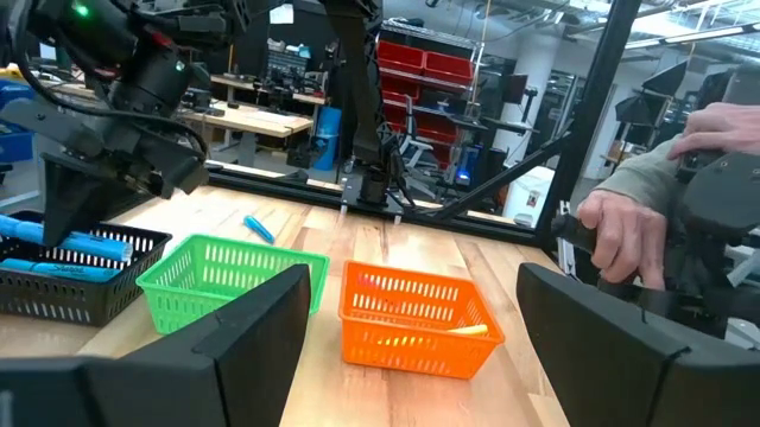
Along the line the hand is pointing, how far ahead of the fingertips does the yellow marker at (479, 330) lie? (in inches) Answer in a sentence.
The along-axis distance from the fingertips to the yellow marker at (479, 330) works out to 8.5 inches.

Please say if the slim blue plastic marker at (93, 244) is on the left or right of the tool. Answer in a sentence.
With the gripper as reference, the slim blue plastic marker at (93, 244) sits to the left.

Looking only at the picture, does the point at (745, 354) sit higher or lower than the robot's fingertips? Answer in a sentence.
In the picture, the point at (745, 354) appears lower than the robot's fingertips.

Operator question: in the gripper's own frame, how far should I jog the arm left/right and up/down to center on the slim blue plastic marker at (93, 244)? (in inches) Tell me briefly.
You'd move 11.1 inches left and 3.5 inches down.

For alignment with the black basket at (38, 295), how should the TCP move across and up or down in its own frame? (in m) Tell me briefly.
You'd move 0.297 meters left and 0.114 meters down.

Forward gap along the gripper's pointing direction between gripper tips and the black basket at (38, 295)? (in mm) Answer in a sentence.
In the pointing direction, the distance still to close between the jaws and the black basket at (38, 295) is 177 millimeters.

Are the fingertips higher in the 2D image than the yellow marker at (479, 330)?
Yes.

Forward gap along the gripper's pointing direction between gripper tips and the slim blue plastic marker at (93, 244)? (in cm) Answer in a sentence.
In the gripper's forward direction, the gap from the tips to the slim blue plastic marker at (93, 244) measures 22.7 centimeters.

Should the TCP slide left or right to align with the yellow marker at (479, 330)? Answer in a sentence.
With the gripper as reference, the yellow marker at (479, 330) sits to the right.

